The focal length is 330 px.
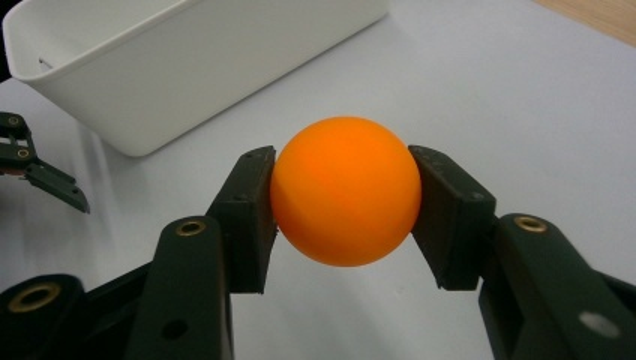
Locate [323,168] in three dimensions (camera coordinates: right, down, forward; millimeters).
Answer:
(1, -3, 75)

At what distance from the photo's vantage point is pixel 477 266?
7.4 centimetres

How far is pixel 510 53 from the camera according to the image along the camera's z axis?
0.258 m

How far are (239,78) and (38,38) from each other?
144 mm

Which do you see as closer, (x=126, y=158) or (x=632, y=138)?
(x=632, y=138)

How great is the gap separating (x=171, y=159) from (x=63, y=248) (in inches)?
3.88

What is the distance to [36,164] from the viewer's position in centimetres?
20.5

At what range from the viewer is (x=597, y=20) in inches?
11.33

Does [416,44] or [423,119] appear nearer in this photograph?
[423,119]

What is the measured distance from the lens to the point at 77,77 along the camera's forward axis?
0.618ft

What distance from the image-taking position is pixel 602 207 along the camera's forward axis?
18.9 centimetres

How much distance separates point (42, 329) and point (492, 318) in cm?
7.9

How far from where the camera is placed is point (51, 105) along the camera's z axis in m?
0.322

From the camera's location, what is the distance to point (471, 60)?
10.26 inches

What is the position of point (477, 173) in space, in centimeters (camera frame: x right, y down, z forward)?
(10.4, -0.4, 21.2)

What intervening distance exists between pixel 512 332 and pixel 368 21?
28.5 cm

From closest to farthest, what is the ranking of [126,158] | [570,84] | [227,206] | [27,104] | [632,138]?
[227,206]
[632,138]
[570,84]
[126,158]
[27,104]

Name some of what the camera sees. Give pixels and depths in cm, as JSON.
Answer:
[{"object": "bin", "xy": [186, 60], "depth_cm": 22.0}, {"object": "ball", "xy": [345, 201], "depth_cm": 7.3}]
